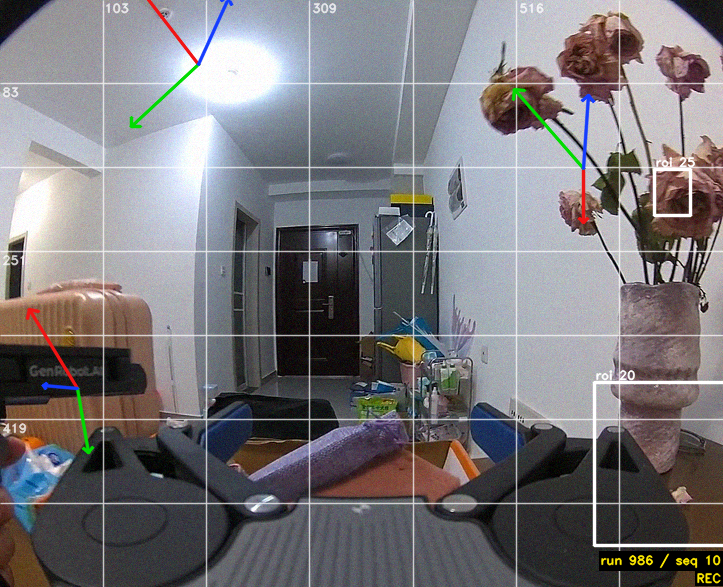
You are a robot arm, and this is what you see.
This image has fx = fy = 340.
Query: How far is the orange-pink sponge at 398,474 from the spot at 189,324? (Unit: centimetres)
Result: 260.9 centimeters
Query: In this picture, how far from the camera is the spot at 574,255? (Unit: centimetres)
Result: 81.0 centimeters
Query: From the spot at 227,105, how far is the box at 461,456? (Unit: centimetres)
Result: 310.0 centimeters
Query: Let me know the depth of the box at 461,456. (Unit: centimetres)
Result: 28.5 centimeters
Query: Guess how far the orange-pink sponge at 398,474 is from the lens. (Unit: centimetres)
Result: 21.5 centimeters
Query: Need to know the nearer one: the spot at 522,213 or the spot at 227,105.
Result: The spot at 522,213
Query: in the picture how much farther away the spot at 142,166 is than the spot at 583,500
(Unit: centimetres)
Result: 232.3 centimeters
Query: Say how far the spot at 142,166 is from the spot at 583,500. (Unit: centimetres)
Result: 347.5 centimeters
